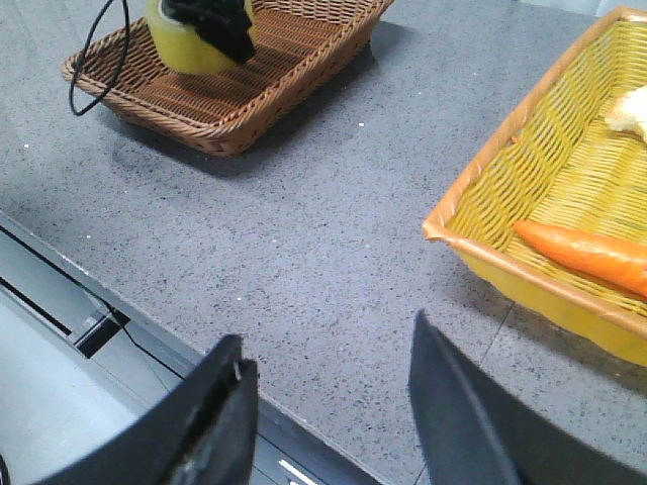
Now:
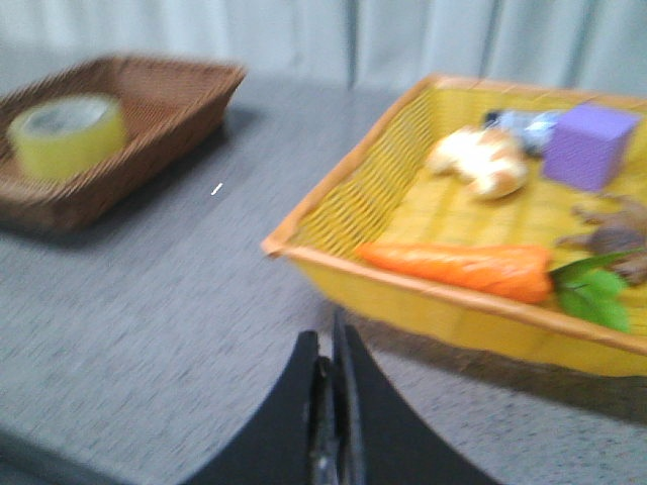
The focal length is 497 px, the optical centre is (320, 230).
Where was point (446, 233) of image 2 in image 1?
[613, 211]
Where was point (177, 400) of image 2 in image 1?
[328, 349]
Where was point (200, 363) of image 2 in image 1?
[348, 315]
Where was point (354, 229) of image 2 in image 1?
[513, 199]
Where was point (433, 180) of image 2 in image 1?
[609, 138]
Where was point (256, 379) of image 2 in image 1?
[400, 342]
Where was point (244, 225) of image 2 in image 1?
[389, 170]
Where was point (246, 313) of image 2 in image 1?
[391, 270]
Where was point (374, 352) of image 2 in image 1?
[520, 335]
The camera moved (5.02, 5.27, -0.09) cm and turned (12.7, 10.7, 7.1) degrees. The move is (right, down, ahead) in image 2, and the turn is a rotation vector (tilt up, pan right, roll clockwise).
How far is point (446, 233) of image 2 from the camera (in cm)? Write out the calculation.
In image 1: (613, 211)
Lens distortion: small
With the camera's turn undone = (613, 211) rotated by (-12.7, -10.7, -7.1) degrees = (503, 291)
Shift in y = 291 − 233 = 58 px
Pixels from centre = 291 − 230 = 61 px
Depth = (focal length × move down − pixels from centre × move ahead) / shift = (497 × 5.27 − 61 × (-0.09)) / 58 = (2619.19 − (-5.49)) / 58 = 2624.68 / 58 = 45.3 cm
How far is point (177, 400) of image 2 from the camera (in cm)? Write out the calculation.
In image 1: (328, 349)
Lens distortion: small
With the camera's turn undone = (328, 349) rotated by (-12.7, -10.7, -7.1) degrees = (254, 480)
Shift in y = 480 − 400 = 80 px
Pixels from centre = 480 − 230 = 250 px
Depth = (focal length × move down − pixels from centre × move ahead) / shift = (497 × 5.27 − 250 × (-0.09)) / 80 = (2619.19 − (-22.5)) / 80 = 2641.69 / 80 = 33.0 cm
